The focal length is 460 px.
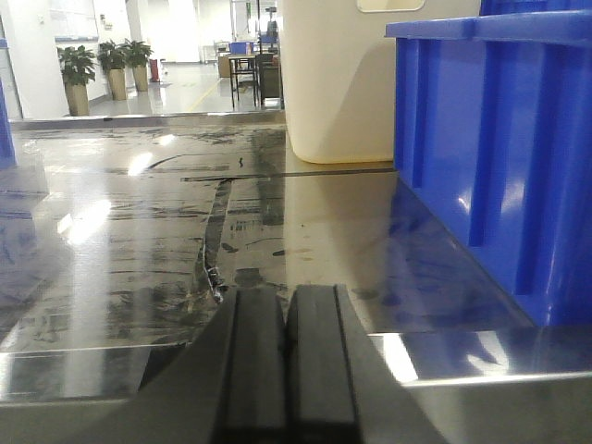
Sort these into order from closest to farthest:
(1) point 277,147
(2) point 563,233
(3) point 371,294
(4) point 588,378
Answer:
(4) point 588,378, (2) point 563,233, (3) point 371,294, (1) point 277,147

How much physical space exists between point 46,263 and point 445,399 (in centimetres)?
30.3

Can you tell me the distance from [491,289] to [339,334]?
246 millimetres

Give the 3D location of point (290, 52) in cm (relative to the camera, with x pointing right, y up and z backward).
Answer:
(0.6, 18.3, -55.6)

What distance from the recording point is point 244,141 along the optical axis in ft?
2.428

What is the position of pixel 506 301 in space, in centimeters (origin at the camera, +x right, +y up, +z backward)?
(13.8, -6.2, -28.7)

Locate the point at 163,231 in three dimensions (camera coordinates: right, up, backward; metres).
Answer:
(-0.109, -0.026, -0.408)

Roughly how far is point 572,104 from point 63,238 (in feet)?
1.272

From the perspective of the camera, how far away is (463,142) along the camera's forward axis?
33.6 cm

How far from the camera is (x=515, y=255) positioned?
266 mm

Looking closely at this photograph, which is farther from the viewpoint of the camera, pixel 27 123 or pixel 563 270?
pixel 27 123

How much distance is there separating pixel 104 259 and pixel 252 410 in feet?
1.052

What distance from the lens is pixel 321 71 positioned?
547 mm

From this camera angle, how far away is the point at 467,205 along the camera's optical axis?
340 millimetres

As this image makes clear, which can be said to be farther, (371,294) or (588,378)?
(371,294)

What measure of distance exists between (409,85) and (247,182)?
209 mm

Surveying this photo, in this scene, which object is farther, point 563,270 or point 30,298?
point 30,298

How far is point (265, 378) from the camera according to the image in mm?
79

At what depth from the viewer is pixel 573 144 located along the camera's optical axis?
22.2 centimetres

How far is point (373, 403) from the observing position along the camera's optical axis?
0.071 metres

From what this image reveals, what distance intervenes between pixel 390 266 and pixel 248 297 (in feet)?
0.812

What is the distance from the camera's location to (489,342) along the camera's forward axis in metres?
0.227

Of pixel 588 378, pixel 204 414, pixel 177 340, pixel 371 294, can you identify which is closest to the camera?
pixel 204 414
